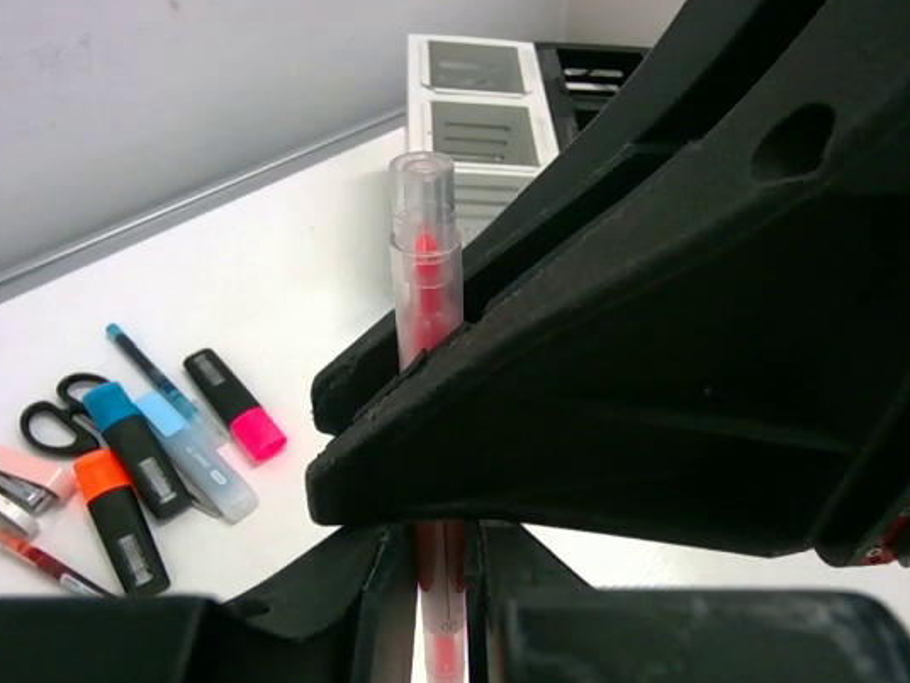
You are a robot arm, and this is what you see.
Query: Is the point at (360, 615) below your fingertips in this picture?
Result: Yes.
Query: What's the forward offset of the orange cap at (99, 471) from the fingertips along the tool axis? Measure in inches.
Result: Looking down the gripper's axis, the fingertips are behind the orange cap at (99, 471) by 5.9 inches.
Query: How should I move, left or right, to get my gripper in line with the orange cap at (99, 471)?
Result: Aligning the TCP with the orange cap at (99, 471) requires a shift to the left.
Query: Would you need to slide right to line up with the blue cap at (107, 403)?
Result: No.
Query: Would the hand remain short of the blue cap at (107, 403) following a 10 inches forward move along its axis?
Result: No.
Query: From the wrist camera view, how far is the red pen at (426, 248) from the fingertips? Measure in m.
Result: From the fingertips, the distance to the red pen at (426, 248) comes to 0.069 meters.
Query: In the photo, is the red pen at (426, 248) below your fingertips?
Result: No.
